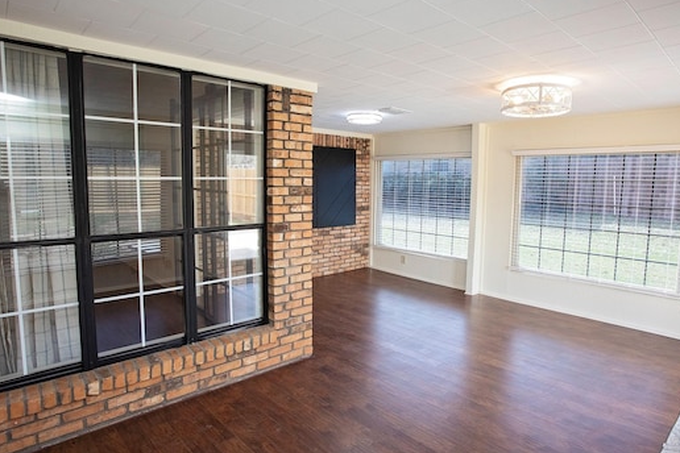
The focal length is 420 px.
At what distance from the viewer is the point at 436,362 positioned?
3731 mm

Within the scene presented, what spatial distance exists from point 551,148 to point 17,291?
5.36m

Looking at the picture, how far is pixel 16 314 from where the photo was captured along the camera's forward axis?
2.58 meters

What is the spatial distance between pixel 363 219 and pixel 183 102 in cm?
490

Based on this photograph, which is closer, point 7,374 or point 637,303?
point 7,374

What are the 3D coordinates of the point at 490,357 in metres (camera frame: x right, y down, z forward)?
(1.41, 1.22, 3.83)

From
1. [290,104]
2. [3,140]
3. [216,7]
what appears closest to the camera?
[216,7]

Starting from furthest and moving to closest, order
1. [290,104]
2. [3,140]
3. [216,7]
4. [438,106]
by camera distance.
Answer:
[438,106], [290,104], [3,140], [216,7]

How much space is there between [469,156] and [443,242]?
1466mm

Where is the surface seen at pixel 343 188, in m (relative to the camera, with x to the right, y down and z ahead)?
(0.07, -0.66, 7.24)

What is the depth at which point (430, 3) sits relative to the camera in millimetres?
1862

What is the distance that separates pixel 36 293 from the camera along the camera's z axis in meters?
2.64

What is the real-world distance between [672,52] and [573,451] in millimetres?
2510

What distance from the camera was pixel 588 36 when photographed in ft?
7.22

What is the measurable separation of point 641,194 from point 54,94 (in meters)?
5.41

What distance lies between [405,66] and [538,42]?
906 mm

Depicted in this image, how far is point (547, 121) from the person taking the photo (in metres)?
5.09

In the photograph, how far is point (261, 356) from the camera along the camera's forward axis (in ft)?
11.5

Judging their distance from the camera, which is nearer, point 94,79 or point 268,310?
point 94,79

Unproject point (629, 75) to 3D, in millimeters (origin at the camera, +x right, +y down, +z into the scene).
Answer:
(2137, -1113, 2940)

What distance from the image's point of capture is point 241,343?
3.34 meters

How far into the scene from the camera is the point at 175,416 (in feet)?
9.51

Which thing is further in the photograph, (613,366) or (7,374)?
(613,366)
